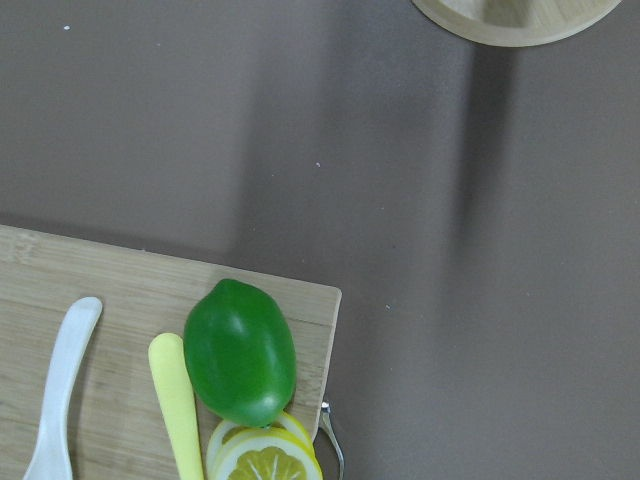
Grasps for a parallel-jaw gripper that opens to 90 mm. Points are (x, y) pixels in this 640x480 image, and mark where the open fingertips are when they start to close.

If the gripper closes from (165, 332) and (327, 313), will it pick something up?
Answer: Yes

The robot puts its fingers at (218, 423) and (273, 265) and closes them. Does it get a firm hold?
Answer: Yes

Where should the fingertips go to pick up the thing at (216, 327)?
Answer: [[181, 350], [318, 340]]

